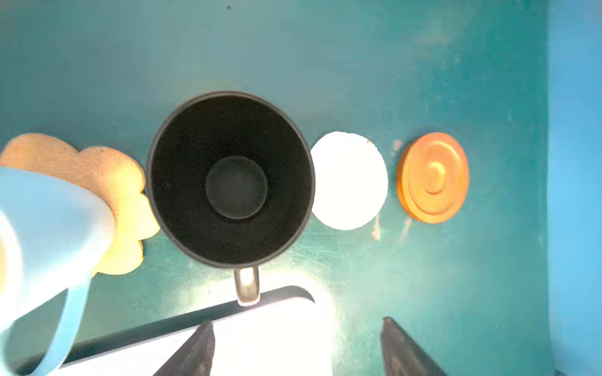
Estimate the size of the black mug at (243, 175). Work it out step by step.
True size ≈ 9.0 cm
Opposite edges: (178, 247), (292, 122)
Size in the image = √((292 - 178)² + (247 - 122)²) = 169 px
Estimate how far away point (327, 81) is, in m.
0.233
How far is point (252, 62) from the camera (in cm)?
21.1
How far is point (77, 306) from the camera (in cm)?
14.7
